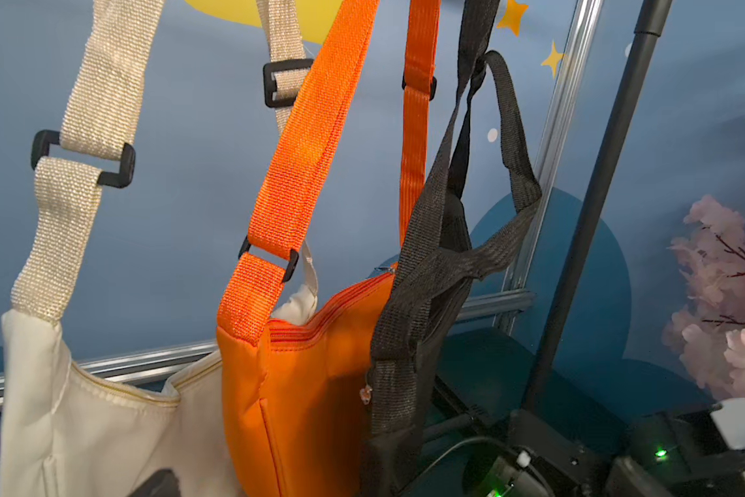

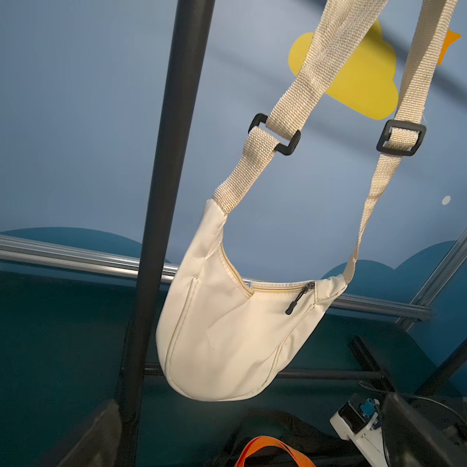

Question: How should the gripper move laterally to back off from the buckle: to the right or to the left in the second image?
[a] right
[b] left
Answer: b

